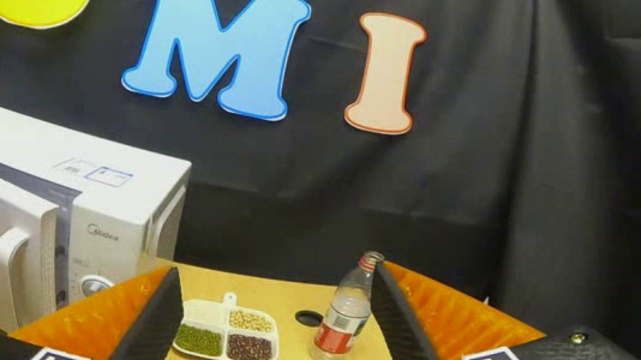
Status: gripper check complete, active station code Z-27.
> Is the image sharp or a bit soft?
A bit soft and grainy
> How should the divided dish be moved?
Keep it level so nothing spills.
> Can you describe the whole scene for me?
A table with a light wood-coloured top stands in front of a dark cloth backdrop with large cut-out letters on it. A white appliance is on the left, and a divided white dish of beans and a plastic bottle sit between the orange-padded gripper fingers.
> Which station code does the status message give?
The active station code is Z-27.
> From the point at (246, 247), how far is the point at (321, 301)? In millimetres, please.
218 mm
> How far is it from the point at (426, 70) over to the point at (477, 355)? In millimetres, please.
831 mm
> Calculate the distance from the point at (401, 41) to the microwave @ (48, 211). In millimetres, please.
764 mm
